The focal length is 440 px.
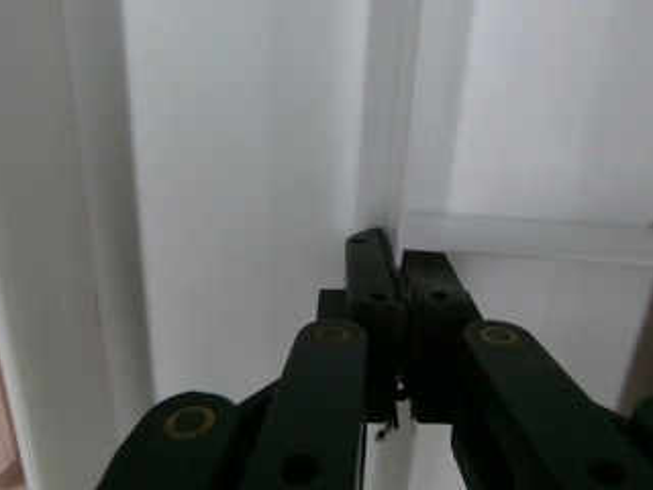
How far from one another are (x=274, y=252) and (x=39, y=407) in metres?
0.092

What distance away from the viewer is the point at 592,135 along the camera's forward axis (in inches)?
5.73

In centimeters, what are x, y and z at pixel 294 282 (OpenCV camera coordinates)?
(-1.2, 1.5, 17.3)

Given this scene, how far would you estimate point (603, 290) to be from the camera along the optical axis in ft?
0.523

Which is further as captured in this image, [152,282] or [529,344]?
[152,282]

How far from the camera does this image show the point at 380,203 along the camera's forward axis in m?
0.160

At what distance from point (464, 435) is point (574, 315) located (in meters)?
0.114

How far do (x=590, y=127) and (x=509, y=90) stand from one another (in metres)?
0.031

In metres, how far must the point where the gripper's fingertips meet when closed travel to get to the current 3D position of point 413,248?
0.009

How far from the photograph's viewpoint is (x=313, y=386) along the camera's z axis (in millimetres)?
62

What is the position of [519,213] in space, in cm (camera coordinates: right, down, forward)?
(6.9, -1.1, 15.5)

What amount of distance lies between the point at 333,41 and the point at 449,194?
0.065m

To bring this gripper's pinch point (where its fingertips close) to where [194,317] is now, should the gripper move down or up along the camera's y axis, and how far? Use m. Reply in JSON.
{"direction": "down", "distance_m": 0.022}

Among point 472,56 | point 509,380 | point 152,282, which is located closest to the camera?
point 509,380

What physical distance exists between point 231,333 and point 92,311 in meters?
0.053

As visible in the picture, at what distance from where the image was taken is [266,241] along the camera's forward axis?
170 millimetres

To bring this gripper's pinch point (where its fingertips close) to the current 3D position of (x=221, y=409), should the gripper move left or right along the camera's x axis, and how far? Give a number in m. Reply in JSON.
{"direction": "left", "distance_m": 0.030}

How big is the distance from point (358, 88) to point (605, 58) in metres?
0.082

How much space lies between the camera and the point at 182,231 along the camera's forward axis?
0.170 m

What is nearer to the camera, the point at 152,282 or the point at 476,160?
the point at 476,160

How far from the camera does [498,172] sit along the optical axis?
0.495ft

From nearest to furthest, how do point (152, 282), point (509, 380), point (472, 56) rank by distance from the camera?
point (509, 380), point (472, 56), point (152, 282)

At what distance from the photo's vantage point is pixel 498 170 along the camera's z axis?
0.151 meters

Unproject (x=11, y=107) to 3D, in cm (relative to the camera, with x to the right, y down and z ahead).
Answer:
(-8.3, -3.6, 12.1)

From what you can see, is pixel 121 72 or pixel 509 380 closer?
pixel 509 380

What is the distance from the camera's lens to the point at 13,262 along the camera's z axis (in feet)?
0.415

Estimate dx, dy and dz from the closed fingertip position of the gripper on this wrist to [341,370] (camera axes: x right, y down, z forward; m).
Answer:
(-0.014, 0.011, -0.047)
